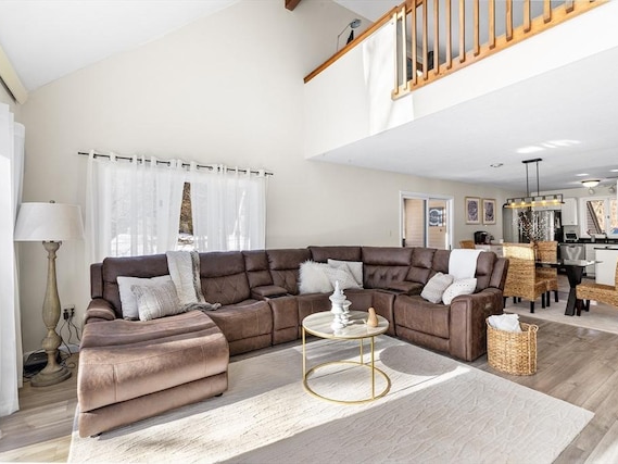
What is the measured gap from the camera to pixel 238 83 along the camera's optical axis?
4304mm

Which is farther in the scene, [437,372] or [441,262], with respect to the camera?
[441,262]

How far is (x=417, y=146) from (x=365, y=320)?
8.35 feet

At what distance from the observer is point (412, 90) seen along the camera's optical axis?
310 cm

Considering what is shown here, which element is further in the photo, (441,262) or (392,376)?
(441,262)

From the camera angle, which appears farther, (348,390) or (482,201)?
(482,201)

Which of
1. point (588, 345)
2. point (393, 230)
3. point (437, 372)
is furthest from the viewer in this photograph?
point (393, 230)

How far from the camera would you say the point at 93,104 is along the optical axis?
340 centimetres

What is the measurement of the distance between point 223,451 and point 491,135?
155 inches

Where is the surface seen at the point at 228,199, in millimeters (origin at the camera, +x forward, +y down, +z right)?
(4035, -410, -1007)

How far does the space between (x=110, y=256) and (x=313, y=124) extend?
3091 mm

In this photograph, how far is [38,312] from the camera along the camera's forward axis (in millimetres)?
3162

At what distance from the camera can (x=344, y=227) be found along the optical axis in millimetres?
5332

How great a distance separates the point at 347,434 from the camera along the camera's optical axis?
1869 millimetres

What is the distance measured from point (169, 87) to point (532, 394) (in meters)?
4.62

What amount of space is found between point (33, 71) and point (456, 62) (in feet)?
12.1

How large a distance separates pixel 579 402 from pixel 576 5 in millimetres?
2636

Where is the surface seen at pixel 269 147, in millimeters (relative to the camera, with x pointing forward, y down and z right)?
(4536, -1205, -550)

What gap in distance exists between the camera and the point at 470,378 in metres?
2.50

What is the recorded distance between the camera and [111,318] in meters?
2.67

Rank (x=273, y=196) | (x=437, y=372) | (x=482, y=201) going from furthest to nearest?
(x=482, y=201)
(x=273, y=196)
(x=437, y=372)

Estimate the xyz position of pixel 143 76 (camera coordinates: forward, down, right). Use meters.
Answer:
(3.65, -1.76, -1.86)

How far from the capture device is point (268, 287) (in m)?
3.75
